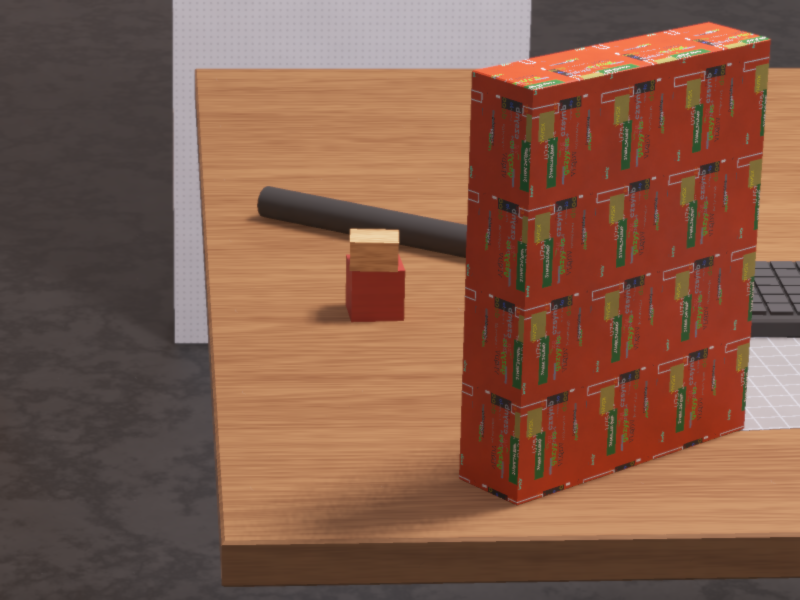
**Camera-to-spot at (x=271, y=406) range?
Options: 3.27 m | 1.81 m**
1.81 m

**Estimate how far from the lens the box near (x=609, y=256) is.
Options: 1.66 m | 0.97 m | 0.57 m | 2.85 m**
1.66 m

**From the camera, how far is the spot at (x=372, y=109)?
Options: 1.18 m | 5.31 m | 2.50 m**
2.50 m

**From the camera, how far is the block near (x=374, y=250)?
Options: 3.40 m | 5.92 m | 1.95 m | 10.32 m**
1.95 m

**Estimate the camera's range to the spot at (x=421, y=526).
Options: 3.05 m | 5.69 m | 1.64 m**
1.64 m

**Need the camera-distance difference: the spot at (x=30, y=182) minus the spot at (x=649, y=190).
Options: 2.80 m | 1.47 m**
2.80 m

